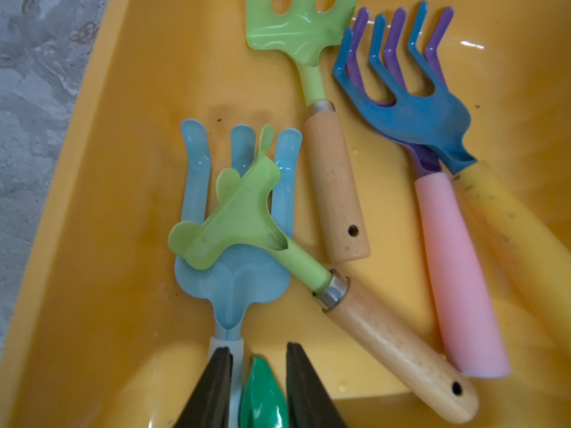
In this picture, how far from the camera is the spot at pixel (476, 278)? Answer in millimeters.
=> Somewhere near 135 millimeters.
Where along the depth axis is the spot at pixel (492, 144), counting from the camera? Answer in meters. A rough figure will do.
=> The depth is 0.18 meters.
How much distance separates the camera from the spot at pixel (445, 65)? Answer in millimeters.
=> Approximately 181 millimeters.
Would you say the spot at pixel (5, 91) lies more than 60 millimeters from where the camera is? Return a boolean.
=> true
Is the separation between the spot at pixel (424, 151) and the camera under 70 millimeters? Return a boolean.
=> false
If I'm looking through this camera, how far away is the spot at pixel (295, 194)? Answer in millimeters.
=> Estimated at 145 millimeters.
